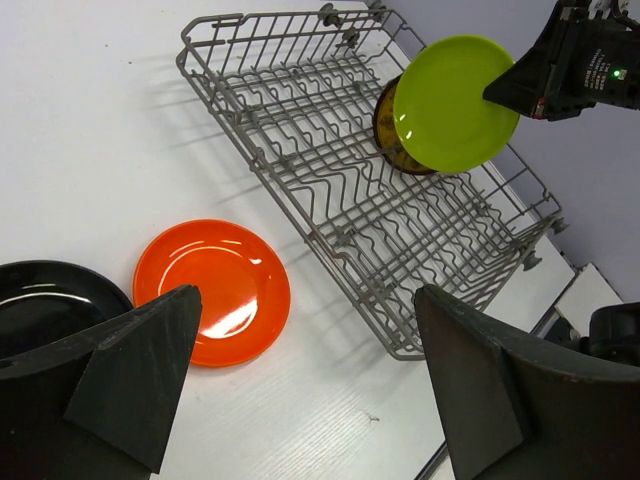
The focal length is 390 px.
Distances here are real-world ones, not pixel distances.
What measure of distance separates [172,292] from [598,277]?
32.96 inches

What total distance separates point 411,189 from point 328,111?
0.572 ft

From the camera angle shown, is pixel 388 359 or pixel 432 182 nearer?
pixel 388 359

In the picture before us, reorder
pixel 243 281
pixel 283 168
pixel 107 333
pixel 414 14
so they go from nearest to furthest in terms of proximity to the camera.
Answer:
1. pixel 107 333
2. pixel 243 281
3. pixel 283 168
4. pixel 414 14

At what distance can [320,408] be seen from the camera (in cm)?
38.6

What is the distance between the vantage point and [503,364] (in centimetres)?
8.0

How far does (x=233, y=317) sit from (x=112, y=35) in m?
0.38

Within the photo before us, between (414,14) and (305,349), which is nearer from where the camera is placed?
(305,349)

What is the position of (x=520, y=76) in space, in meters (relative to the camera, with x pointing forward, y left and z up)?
(0.385, -0.197, 0.168)

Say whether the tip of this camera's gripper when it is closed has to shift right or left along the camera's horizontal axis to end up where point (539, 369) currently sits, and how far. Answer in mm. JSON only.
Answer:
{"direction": "right", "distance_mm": 43}

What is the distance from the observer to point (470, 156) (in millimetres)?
469

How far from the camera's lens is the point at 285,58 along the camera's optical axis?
60.5cm

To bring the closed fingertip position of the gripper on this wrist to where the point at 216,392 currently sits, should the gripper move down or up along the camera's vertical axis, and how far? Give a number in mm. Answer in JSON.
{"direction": "down", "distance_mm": 115}

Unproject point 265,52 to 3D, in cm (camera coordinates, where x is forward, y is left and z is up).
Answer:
(59.2, 8.7, 29.4)

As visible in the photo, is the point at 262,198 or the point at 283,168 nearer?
the point at 262,198

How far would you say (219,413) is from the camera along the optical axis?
0.34m

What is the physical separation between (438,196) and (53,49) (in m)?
0.54

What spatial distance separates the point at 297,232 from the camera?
471 mm

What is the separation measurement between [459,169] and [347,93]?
0.26 meters

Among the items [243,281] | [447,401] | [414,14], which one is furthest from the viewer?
[414,14]

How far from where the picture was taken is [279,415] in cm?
36.5

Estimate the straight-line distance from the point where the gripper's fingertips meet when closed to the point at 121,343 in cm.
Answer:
7.2

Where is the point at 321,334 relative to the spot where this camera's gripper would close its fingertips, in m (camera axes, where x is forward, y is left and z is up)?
(0.274, -0.004, -0.080)

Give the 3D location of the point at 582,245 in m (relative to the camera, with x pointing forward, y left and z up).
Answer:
(0.756, -0.506, 0.001)

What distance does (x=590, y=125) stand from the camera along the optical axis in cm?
68.1

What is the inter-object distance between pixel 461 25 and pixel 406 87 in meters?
0.42

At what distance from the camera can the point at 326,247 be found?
41.8cm
